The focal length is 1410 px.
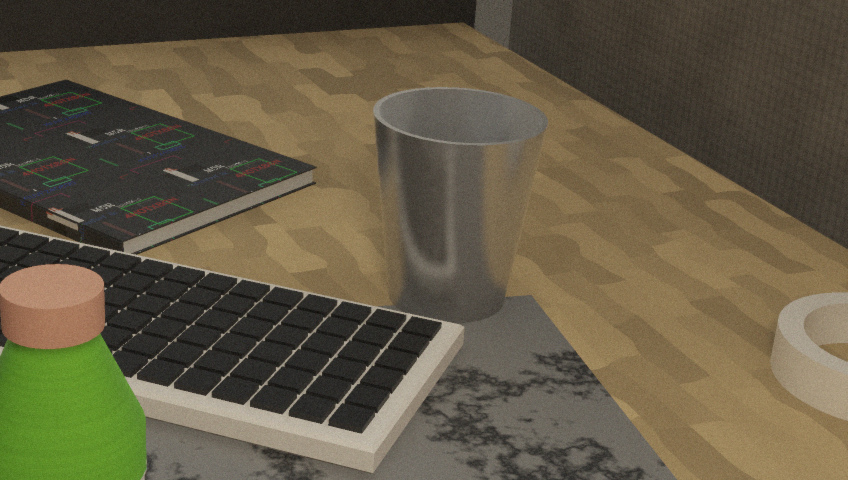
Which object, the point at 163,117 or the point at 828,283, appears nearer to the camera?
the point at 828,283

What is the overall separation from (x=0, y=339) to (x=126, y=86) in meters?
0.439

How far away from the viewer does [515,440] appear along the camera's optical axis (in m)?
0.649

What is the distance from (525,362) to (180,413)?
181mm

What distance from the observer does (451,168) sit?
703 millimetres

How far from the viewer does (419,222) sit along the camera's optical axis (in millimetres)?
725

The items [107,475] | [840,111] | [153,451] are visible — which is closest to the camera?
[107,475]

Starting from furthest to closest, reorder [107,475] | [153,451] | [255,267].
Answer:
[255,267]
[153,451]
[107,475]

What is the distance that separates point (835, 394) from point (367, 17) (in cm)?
68.7

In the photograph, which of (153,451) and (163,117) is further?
(163,117)

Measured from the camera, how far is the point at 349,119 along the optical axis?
1.040m

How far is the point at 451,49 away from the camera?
1.224 m

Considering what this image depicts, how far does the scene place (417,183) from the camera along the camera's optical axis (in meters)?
0.714

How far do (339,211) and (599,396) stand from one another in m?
0.253

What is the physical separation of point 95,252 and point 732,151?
518 millimetres

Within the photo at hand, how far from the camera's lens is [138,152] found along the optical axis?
918mm

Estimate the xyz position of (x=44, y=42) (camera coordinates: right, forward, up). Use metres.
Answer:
(-0.307, 1.146, 0.160)

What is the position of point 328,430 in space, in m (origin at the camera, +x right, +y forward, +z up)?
(-0.042, 0.620, -0.084)

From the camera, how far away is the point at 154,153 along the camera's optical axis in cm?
91.8

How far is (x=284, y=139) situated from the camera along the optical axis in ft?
3.257

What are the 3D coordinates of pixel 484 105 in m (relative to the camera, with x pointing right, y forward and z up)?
(0.033, 0.777, 0.074)

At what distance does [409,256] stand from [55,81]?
452 millimetres
